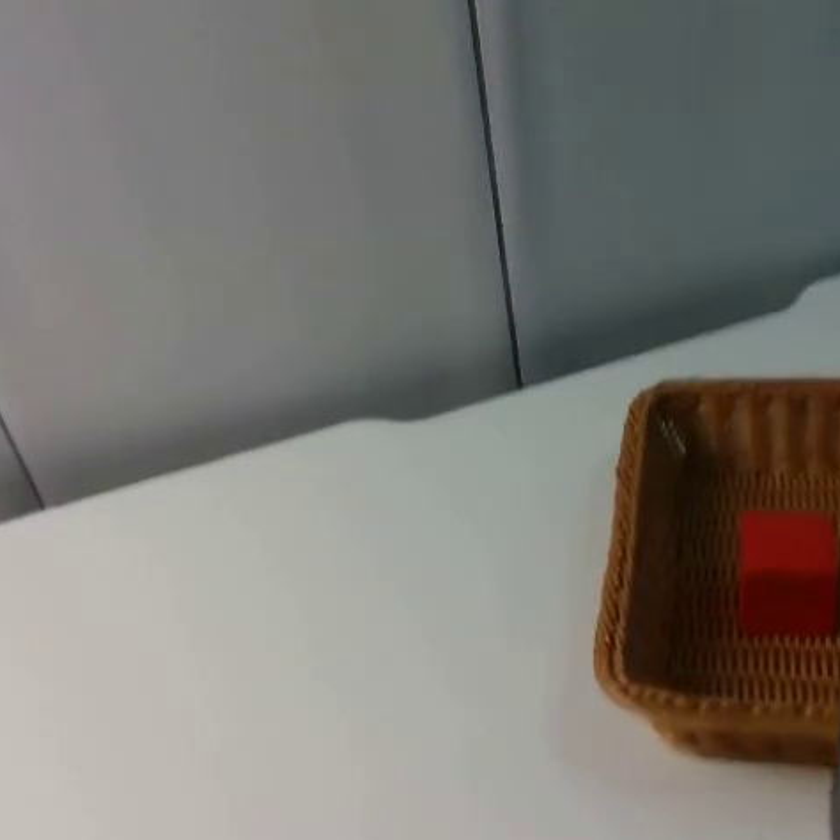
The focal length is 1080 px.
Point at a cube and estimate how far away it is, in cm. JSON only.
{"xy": [787, 548], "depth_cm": 61.0}
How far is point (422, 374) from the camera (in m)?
0.904
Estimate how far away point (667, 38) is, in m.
0.819
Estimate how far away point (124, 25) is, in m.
0.694
